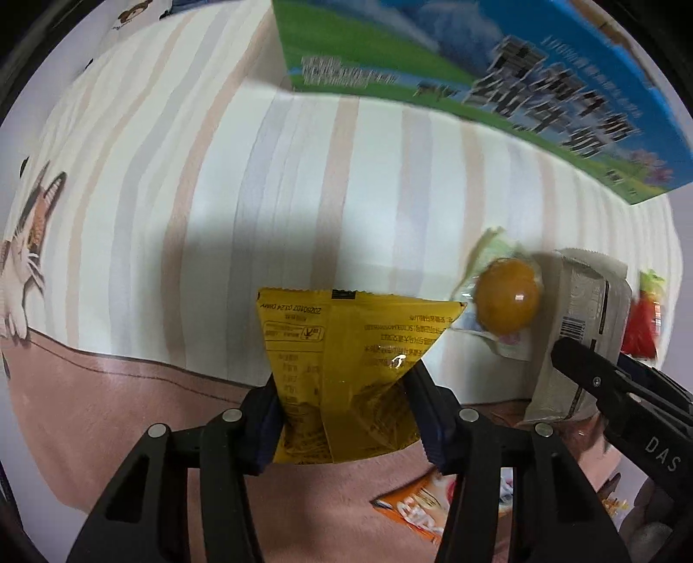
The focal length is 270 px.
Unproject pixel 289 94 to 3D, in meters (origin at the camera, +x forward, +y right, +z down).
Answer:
(0.120, -0.033, -0.116)

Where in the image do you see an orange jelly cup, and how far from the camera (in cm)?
[506, 298], 11.9 cm

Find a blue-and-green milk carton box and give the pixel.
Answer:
(477, 65)

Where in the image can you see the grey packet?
[576, 312]

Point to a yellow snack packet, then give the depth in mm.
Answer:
(346, 342), 88 mm

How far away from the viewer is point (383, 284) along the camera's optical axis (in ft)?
0.397

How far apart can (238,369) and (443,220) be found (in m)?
0.124

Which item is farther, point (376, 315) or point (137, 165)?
point (137, 165)

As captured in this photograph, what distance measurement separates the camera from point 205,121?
11.4 cm

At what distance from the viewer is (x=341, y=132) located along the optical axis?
0.395ft

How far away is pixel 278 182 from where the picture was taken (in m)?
0.118

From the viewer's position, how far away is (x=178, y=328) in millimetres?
113

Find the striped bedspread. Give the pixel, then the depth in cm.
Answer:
[217,173], 11.4 cm

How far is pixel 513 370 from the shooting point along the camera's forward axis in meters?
0.131

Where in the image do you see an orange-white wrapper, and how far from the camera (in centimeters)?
(419, 506), 12.7 centimeters

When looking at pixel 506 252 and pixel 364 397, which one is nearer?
pixel 364 397

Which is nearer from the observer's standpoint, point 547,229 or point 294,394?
point 294,394

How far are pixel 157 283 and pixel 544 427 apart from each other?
177 millimetres

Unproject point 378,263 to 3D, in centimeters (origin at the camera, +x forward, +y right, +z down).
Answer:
(12.1, 1.4, -1.3)

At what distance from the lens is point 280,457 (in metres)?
0.095

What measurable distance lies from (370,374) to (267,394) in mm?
38

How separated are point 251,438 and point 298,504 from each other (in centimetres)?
10.0

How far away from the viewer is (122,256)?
108 mm
